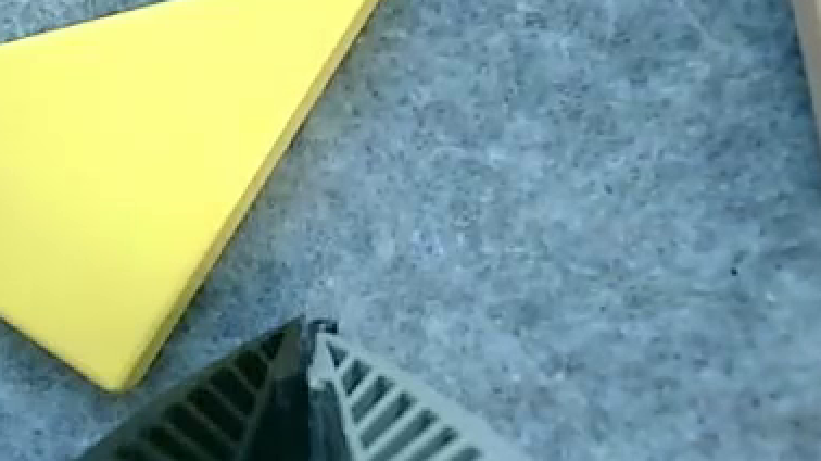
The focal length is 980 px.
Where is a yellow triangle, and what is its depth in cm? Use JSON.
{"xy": [70, 170], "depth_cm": 12.4}
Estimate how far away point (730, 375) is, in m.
0.123
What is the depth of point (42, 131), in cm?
12.5
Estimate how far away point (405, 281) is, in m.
0.128
